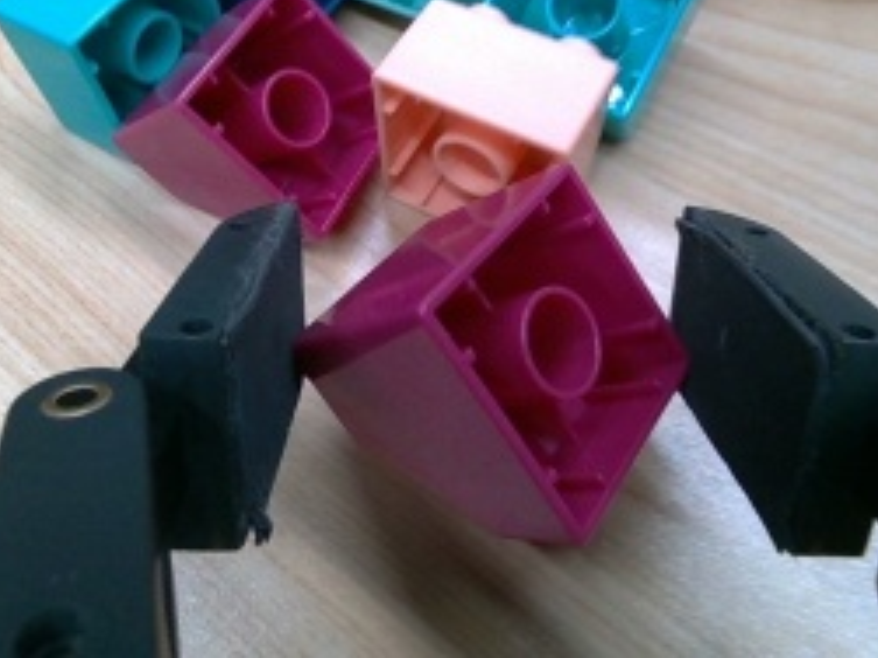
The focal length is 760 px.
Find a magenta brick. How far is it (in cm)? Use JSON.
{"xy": [250, 134], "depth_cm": 12.3}
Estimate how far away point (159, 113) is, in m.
0.115
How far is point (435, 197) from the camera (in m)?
0.130
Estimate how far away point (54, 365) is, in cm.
12.3
